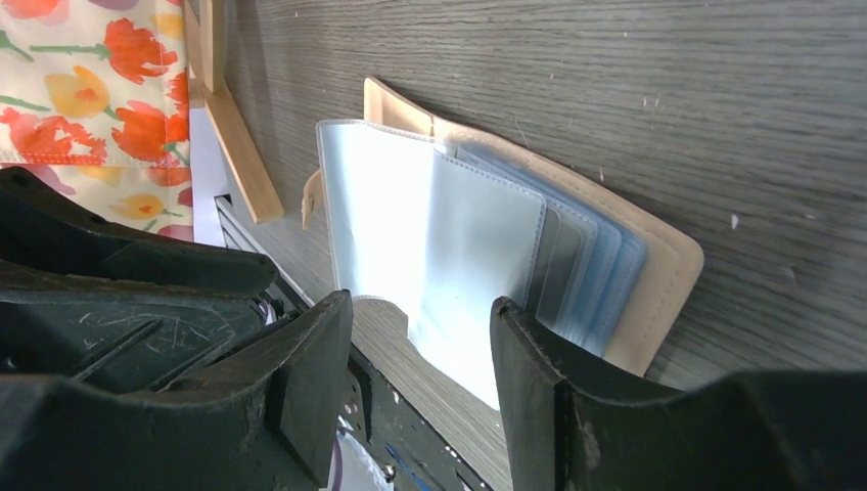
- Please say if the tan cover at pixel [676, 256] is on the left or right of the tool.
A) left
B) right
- B) right
